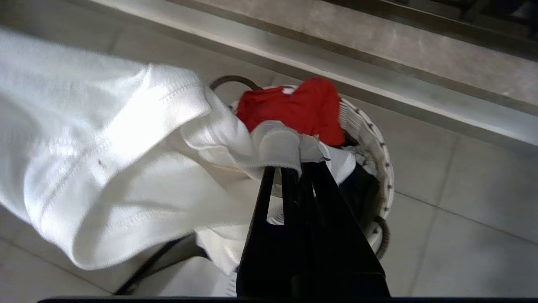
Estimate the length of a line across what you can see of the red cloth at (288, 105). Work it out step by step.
Physical size ≈ 19.4 cm
Endpoints: (242, 97), (338, 114)
Apparent size = sqrt((338 - 242)^2 + (114 - 97)^2) = 97 px
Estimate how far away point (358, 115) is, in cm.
52.5
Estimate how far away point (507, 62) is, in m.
0.566
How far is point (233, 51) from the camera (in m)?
0.903
